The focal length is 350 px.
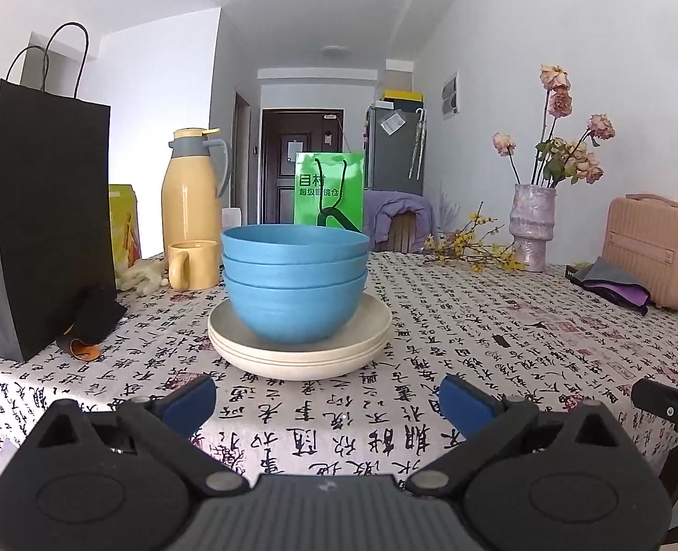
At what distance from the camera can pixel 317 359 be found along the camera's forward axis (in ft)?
0.958

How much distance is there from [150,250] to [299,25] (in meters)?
2.774

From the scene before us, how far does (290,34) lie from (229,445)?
4.153 meters

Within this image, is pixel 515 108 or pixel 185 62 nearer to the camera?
pixel 515 108

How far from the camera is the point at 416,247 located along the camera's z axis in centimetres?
151.7

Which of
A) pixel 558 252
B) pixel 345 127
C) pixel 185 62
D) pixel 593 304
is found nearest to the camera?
pixel 593 304

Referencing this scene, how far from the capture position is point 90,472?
4.8 centimetres

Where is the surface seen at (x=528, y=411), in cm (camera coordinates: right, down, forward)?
(5.3, 3.7, 8.2)

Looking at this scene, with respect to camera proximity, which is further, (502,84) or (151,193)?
(151,193)

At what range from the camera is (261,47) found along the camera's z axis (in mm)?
3559

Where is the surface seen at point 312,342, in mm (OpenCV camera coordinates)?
(-26, 65, 338)

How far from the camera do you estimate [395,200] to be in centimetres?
155.8

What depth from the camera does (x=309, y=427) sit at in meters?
0.253

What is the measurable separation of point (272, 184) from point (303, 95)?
1.448m

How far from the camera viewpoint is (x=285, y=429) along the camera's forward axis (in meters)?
0.251

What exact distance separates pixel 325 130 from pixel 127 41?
3132 mm

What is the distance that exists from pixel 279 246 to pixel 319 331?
0.093m

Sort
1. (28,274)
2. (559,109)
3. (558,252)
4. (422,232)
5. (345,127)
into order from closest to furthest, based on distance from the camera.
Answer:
(28,274) < (559,109) < (558,252) < (422,232) < (345,127)

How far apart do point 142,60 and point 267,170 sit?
2704 mm

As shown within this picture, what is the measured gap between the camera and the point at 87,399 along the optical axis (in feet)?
0.804

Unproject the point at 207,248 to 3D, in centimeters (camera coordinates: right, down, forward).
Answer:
(-23.2, -4.9, 59.1)

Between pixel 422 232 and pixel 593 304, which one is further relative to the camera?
pixel 422 232

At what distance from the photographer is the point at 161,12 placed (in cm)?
233.9
